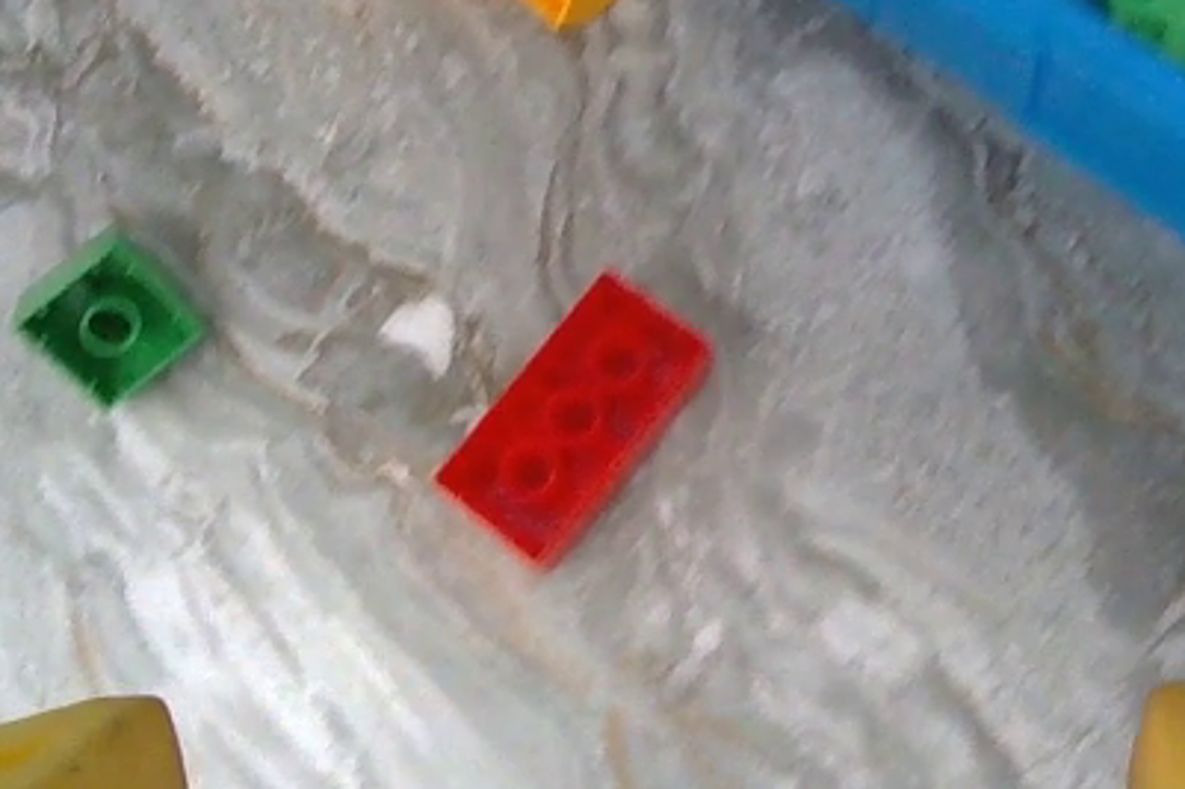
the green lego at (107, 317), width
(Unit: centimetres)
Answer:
Approx. 3.4cm.
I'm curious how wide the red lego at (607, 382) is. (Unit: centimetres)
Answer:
Approx. 3.4cm.
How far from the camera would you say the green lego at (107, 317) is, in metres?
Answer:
Approx. 0.288m.
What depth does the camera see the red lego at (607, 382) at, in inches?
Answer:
Approx. 10.5in.
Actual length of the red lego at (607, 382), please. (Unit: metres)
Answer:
Approx. 0.062m.
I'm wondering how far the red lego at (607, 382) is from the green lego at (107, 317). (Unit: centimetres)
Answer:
Approx. 12.9cm.
